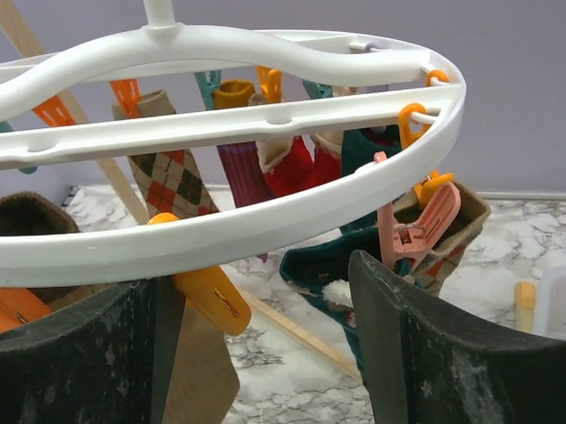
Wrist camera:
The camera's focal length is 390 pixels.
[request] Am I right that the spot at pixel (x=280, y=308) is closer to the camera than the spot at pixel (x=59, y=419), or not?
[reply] no
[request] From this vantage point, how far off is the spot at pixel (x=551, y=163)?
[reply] The camera is 63.9 centimetres from the spot at pixel (x=551, y=163).
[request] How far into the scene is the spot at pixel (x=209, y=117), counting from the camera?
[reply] 16.1 centimetres, roughly.
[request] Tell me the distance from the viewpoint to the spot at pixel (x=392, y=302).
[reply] I'd say 9.2 centimetres.
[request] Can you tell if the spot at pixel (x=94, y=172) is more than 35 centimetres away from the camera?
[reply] yes
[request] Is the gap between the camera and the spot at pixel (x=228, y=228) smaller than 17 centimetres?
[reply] yes
